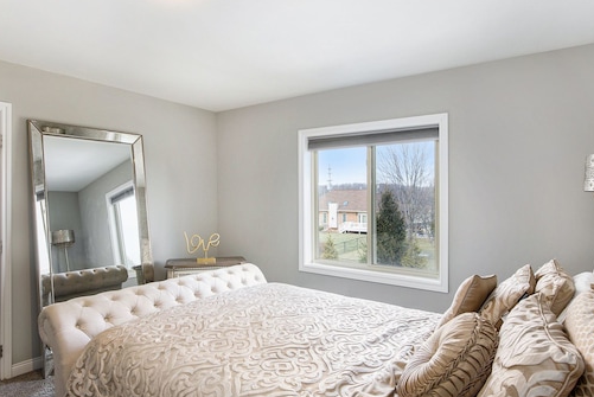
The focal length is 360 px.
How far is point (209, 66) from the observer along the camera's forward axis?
2.98 m

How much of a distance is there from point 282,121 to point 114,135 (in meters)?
1.74

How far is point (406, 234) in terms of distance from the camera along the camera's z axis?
137 inches

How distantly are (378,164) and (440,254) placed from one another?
1.06 m

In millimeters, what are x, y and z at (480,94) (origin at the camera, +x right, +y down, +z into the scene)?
(1473, -838, 2925)

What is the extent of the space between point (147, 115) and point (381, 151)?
2.48 m

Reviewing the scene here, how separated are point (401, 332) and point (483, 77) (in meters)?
2.19

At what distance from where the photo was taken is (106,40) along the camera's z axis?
2.46 m

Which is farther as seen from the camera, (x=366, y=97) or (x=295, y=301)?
(x=366, y=97)

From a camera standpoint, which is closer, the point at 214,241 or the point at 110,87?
the point at 110,87

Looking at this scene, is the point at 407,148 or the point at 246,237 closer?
the point at 407,148

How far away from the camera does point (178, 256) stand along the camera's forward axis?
4.10m

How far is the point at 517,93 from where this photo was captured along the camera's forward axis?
278cm

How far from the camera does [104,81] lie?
10.9 feet

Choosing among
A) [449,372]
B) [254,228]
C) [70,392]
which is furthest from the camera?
[254,228]

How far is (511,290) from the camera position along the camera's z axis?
1.46m

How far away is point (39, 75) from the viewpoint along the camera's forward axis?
2988mm

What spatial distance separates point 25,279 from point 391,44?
11.3 feet

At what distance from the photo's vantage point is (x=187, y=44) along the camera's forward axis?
8.33ft

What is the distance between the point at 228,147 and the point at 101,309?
276cm

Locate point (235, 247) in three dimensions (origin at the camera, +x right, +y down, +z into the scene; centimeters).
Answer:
(-77, 60, 441)

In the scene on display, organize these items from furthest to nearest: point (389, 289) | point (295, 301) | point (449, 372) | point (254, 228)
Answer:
point (254, 228)
point (389, 289)
point (295, 301)
point (449, 372)

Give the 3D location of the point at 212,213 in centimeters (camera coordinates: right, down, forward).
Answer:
(-107, 20, 452)
